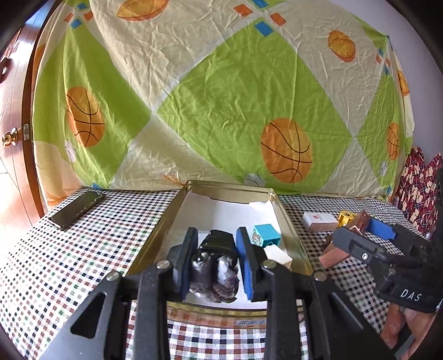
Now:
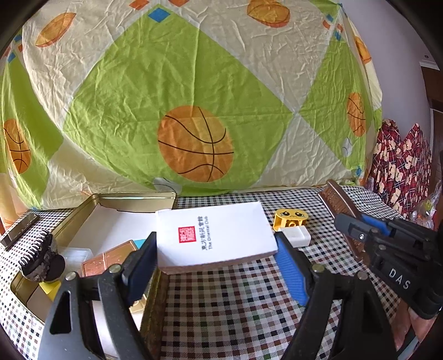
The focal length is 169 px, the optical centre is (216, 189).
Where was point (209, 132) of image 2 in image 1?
[299, 143]
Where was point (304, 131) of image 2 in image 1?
[357, 152]
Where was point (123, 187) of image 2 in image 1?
[211, 177]
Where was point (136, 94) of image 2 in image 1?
[247, 98]
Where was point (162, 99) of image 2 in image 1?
[269, 108]
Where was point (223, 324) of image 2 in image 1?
hidden
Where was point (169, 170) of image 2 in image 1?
[264, 168]
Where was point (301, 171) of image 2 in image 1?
[351, 183]
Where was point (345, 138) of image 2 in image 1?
[382, 160]
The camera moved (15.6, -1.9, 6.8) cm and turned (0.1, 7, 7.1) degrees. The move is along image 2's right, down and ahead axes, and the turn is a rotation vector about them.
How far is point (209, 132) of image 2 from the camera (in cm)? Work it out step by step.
Match in image 1: (299, 143)
Lens distortion: too large to triangulate
Depth ~ 32.5 cm
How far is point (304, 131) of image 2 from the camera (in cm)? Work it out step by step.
Match in image 1: (357, 152)
Lens distortion: too large to triangulate
Depth ~ 37.6 cm
